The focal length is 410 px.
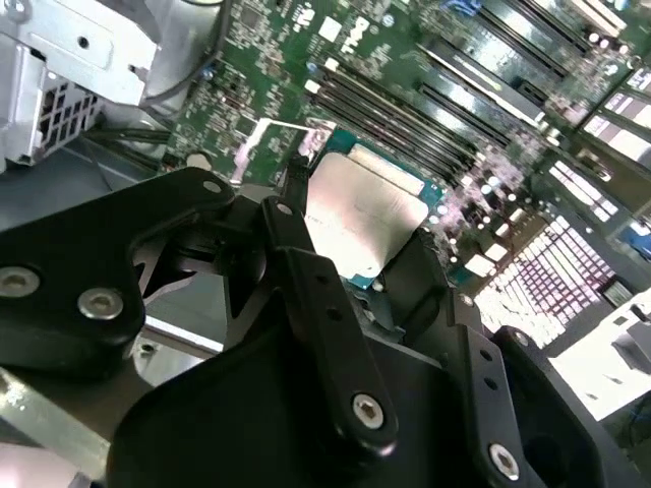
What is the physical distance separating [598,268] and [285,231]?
26.6 centimetres

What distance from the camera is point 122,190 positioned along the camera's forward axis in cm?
8.7

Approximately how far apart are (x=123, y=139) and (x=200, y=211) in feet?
0.98

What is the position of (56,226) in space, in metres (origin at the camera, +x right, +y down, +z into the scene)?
(-0.047, -0.003, 0.071)

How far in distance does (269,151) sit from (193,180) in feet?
0.81

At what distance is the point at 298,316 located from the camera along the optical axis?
76 millimetres

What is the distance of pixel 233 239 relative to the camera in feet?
0.34

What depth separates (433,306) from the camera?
0.403 ft

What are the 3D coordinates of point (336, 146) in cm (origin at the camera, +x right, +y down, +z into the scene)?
(0.4, -3.2, 13.6)

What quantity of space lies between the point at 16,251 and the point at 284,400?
0.05m

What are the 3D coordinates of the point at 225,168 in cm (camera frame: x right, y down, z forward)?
(-8.6, -6.4, 35.1)

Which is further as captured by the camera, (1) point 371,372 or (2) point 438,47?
(2) point 438,47

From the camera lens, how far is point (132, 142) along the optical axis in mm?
356

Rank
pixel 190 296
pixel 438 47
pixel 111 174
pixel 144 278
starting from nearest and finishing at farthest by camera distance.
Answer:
pixel 144 278
pixel 438 47
pixel 190 296
pixel 111 174

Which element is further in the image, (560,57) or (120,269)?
(560,57)

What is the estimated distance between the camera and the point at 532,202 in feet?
1.18

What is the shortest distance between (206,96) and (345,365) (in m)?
0.30

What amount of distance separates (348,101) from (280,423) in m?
0.29

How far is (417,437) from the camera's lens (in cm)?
6.9

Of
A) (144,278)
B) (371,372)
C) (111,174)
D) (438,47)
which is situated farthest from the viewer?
(111,174)

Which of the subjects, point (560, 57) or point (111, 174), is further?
point (111, 174)

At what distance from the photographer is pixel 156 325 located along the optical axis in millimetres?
249

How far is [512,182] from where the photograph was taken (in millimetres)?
354
